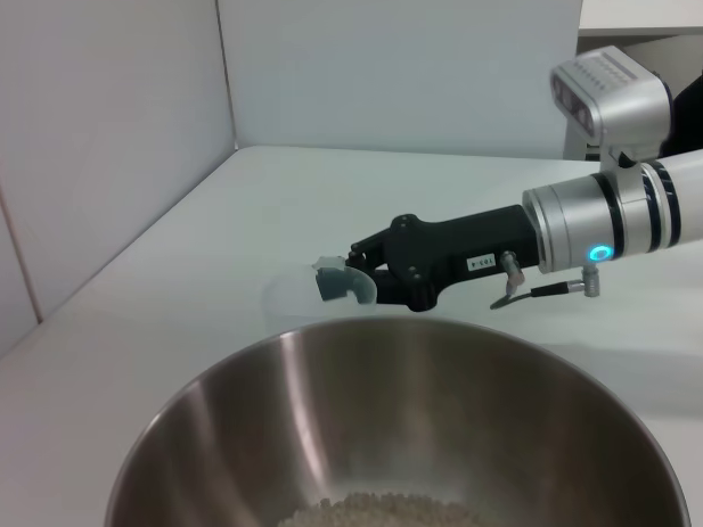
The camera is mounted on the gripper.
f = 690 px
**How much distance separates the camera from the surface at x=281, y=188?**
It's about 30.2 inches away.

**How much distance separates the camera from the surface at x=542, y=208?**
It's about 16.8 inches away.

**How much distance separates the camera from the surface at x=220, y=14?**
It's about 32.1 inches away.

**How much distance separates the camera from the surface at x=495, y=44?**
It's about 29.9 inches away.

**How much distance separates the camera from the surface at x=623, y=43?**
It's about 64.3 inches away.

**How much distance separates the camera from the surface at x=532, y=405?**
It's about 13.8 inches away.

